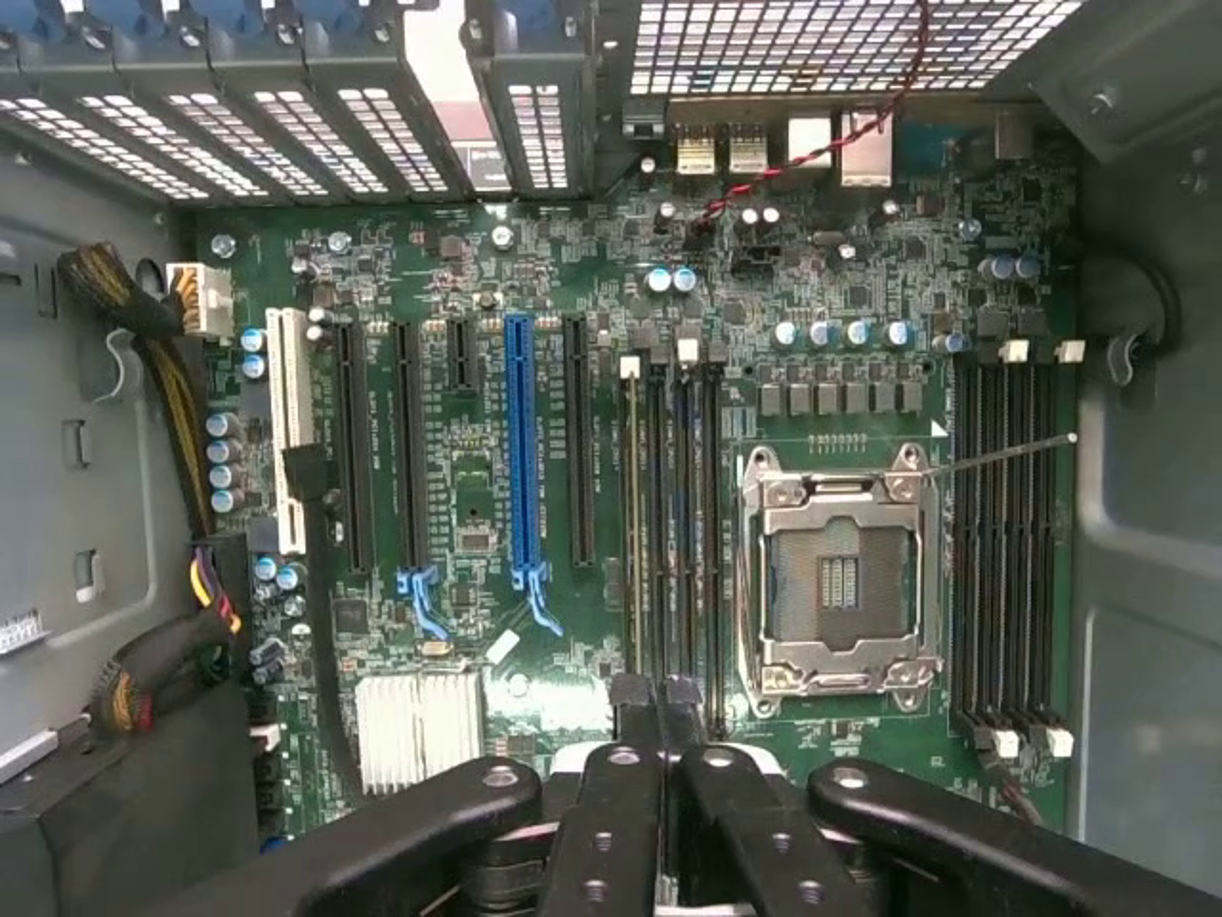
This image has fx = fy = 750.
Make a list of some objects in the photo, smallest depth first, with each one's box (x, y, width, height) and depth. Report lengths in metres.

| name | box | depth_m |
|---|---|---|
| black cable bundle | [57, 243, 157, 296] | 0.204 |
| black cable bundle | [90, 613, 143, 119] | 0.216 |
| white expansion slot | [265, 308, 50, 246] | 0.259 |
| black memory slot | [336, 321, 36, 252] | 0.268 |
| blue expansion slot | [504, 315, 59, 321] | 0.268 |
| black memory slot | [393, 323, 37, 246] | 0.269 |
| black expansion slot | [447, 317, 32, 78] | 0.269 |
| black memory slot | [563, 317, 33, 250] | 0.271 |
| black memory slot | [645, 365, 25, 313] | 0.273 |
| black memory slot | [672, 371, 25, 303] | 0.273 |
| black memory slot | [619, 378, 26, 294] | 0.274 |
| black memory slot | [1031, 365, 29, 359] | 0.276 |
| green computer motherboard | [197, 124, 880, 713] | 0.279 |
| black memory slot | [1002, 365, 29, 359] | 0.285 |
| black memory slot | [951, 359, 27, 371] | 0.285 |
| black memory slot | [978, 367, 23, 357] | 0.286 |

